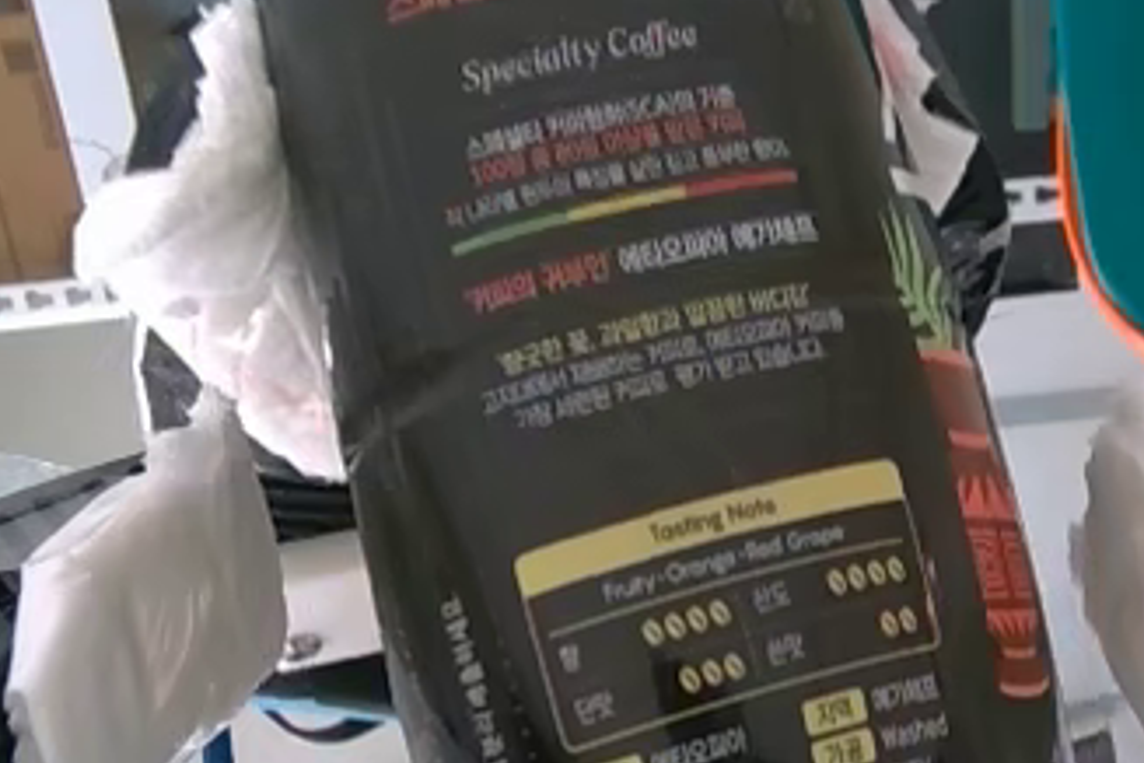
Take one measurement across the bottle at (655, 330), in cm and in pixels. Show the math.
Actual size ~ 6.1 cm
Endpoints: (339, 412), (935, 258)
Apparent size = sqrt((935 - 339)**2 + (412 - 258)**2) = 616 px
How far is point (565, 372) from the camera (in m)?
0.123
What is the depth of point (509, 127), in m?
0.128
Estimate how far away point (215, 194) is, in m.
0.138
